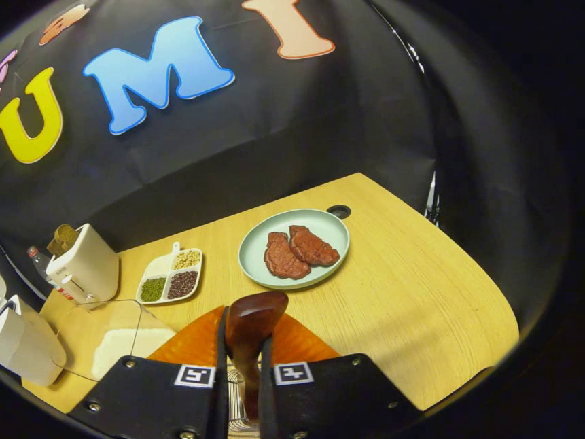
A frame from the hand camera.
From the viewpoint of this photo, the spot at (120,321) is 26.4 centimetres away.
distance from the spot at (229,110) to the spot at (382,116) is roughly 40.4 centimetres
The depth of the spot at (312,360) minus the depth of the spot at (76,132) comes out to -21.7 centimetres.
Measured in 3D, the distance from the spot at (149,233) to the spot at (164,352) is 54.8 centimetres.
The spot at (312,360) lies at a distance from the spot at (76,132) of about 67.1 centimetres.
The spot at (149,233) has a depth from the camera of 50.6 centimetres.
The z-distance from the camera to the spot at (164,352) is 7.2 centimetres.
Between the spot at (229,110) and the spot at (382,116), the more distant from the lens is the spot at (382,116).
